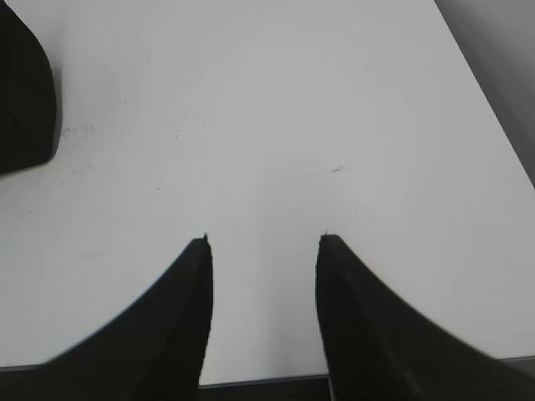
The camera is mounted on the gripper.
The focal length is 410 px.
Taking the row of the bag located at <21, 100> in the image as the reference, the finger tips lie below it.
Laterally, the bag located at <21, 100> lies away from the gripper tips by 22 centimeters left.
